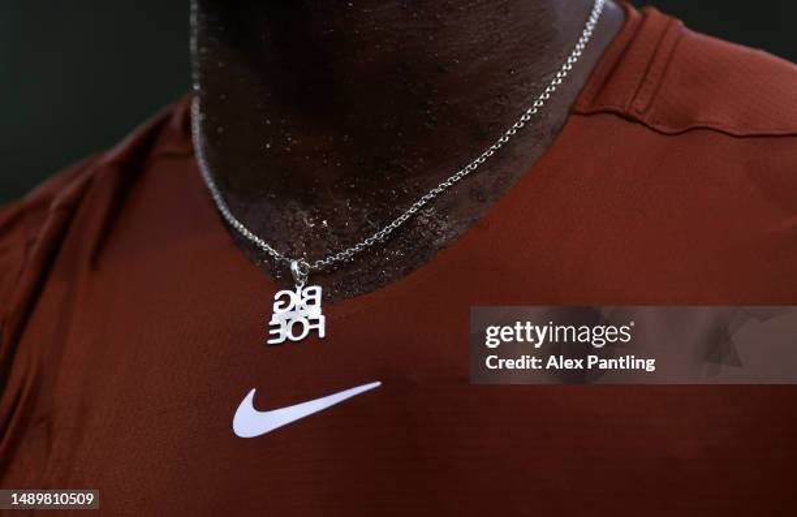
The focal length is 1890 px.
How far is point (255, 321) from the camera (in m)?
0.625
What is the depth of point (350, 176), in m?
0.631
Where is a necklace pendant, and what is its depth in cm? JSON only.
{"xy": [297, 310], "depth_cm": 61.7}
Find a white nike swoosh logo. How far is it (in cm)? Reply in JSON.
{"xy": [285, 414], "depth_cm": 60.0}
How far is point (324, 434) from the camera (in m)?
0.594
